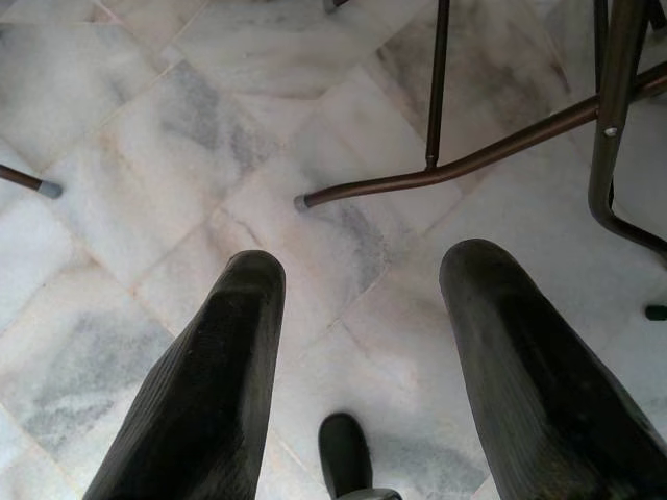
Tell me the distance from the viewpoint to the spot at pixel column 236, row 152. Report lengths in inches. Just the number. Answer: 29.0
What's the distance to the spot at pixel column 498, row 39 from the camera position? Report lengths in inches. Just the number. Answer: 32.2
What's the z-distance of the spot at pixel column 469, row 481 from the camera? Report lengths in inches. Just the number. Answer: 24.2
Camera distance of the spot at pixel column 528, row 249? Report lengths in inches. Just the number. Answer: 27.3
i need the depth for the spot at pixel column 325, row 439
Report lengths in inches. Just the number. Answer: 24.2
